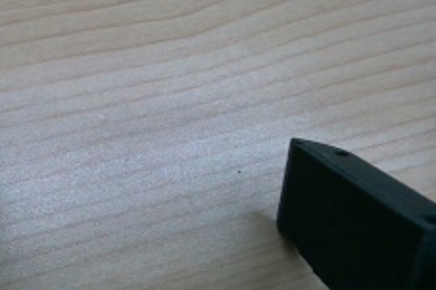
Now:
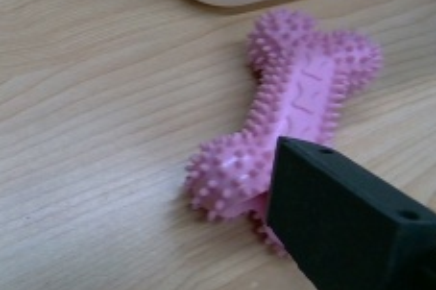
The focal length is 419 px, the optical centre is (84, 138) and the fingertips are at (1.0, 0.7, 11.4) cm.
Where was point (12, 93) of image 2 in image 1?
[204, 1]
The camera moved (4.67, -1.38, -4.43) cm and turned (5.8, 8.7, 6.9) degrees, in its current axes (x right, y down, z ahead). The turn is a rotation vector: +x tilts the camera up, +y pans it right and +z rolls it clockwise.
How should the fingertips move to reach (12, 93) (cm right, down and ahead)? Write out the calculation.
Same point in image 1: (204, 1)
Lens distortion: small
Without the rotation = (204, 1) rotated by (-5.8, -8.7, -6.9) degrees = (122, 41)
Shift in x = 122 − 12 = 110 px
Pixels from centre = 122 − 84 = 38 px
Depth = (focal length × move right − pixels from centre × move ahead) / shift = (419 × 4.67 − 38 × (-4.43)) / 110 = (1956.73 − (-168.34)) / 110 = 2125.07 / 110 = 19.3 cm
Right of the camera = (x − centre x) × depth / focal length = (12 − 84) × 19.3 / 419 = -3.3 cm
Down from the camera = (y − centre y) × depth / focal length = (93 − 138) × 19.3 / 419 = -2.1 cm
From the fingertips = (right, down, depth) − fingertips = (-3.3, -2.1, 19.3) − (1.0, 0.7, 11.4) = (-4.3, -2.8, 7.9) cm
Between the fingers? no
